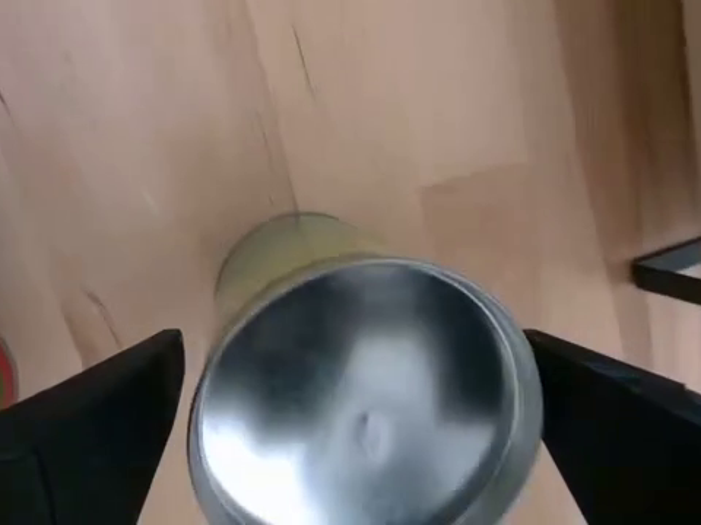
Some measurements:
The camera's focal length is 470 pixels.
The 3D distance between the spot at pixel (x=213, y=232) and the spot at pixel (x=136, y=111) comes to 50 millimeters.
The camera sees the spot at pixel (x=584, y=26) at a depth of 190 millimeters.
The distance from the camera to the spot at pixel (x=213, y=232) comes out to 174 millimeters.
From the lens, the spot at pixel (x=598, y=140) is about 201 millimeters away.
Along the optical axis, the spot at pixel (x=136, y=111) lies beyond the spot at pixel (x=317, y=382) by 64 millimeters.
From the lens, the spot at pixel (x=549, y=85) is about 192 millimeters away.
